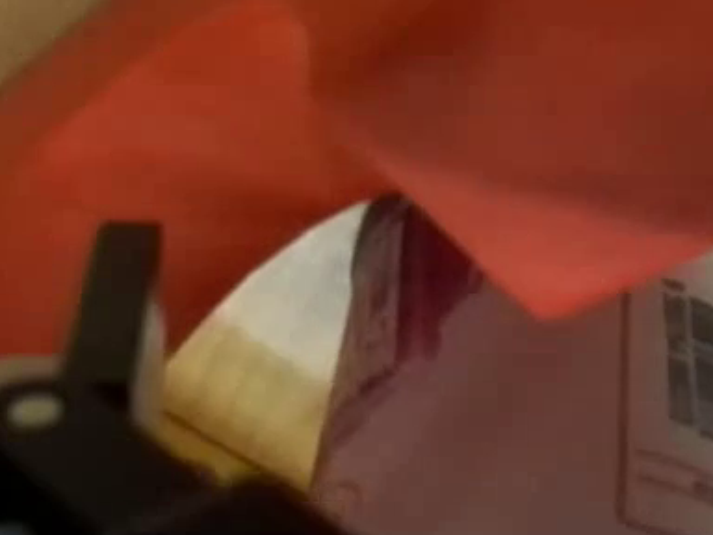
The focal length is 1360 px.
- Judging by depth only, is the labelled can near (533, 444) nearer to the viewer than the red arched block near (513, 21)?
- No.
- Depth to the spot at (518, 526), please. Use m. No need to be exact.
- About 0.16 meters from the camera.
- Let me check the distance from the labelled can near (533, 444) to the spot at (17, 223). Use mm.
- That's roughly 73 millimeters.
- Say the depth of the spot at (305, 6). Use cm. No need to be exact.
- 14 centimeters, roughly.
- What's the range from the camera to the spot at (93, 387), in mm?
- About 122 millimeters from the camera.
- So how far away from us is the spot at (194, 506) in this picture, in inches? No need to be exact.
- Roughly 4 inches from the viewpoint.
